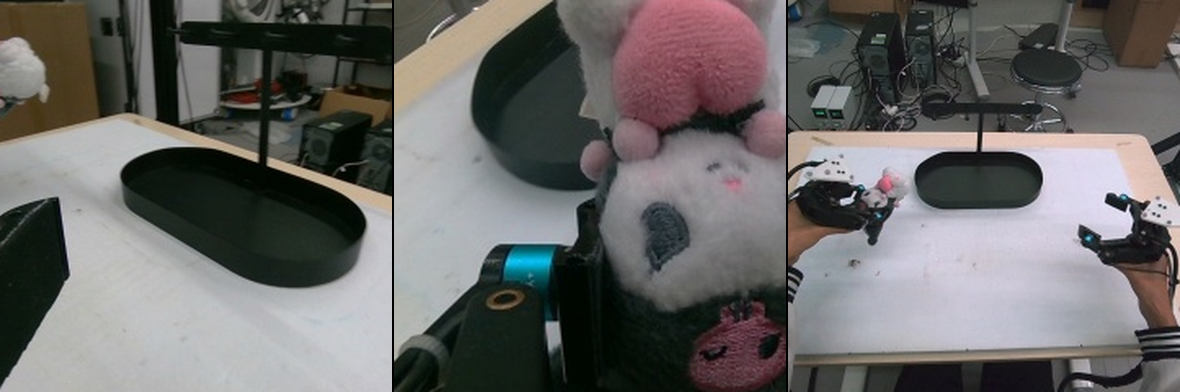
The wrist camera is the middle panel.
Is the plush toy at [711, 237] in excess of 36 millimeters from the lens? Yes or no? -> Yes.
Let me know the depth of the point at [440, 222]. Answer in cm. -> 29.1 centimeters.
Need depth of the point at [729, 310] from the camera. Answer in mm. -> 57 millimeters.
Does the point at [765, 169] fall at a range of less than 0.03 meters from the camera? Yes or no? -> No.
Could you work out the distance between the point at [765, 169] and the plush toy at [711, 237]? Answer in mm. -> 17 millimeters.
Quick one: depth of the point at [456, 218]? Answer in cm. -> 29.0 centimeters.
